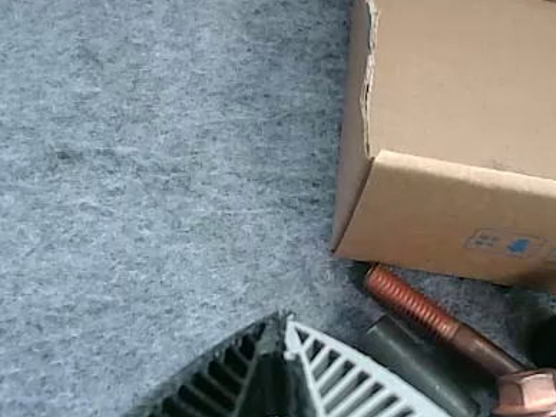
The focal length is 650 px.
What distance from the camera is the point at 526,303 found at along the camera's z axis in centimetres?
18.8

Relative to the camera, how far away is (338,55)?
0.228 m

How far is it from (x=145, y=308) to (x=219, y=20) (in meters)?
0.107

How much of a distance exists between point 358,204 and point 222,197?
0.051 metres

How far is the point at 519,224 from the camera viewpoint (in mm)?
156

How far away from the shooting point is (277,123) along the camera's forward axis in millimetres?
210

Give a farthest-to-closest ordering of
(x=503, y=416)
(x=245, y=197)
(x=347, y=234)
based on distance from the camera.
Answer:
(x=245, y=197)
(x=347, y=234)
(x=503, y=416)

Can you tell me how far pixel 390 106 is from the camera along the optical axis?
216 millimetres

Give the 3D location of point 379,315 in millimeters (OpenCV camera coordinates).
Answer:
(29, 31, 181)

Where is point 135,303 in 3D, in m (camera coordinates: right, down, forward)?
(-0.038, 0.025, 0.176)

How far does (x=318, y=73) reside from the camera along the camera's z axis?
0.223 meters

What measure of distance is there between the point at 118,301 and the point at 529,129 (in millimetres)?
145

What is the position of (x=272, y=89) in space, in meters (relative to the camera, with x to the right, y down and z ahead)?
(-0.002, -0.039, 0.217)

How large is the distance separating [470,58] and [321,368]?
15.8 centimetres

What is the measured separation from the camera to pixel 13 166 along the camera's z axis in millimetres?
192

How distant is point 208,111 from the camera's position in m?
0.210

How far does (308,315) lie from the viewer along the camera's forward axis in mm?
178

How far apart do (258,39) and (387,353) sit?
0.120 metres

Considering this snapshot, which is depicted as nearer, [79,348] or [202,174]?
[79,348]

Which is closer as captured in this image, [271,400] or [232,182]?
[271,400]

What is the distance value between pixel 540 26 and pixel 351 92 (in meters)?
0.104

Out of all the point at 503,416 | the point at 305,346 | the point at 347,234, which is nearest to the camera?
the point at 305,346
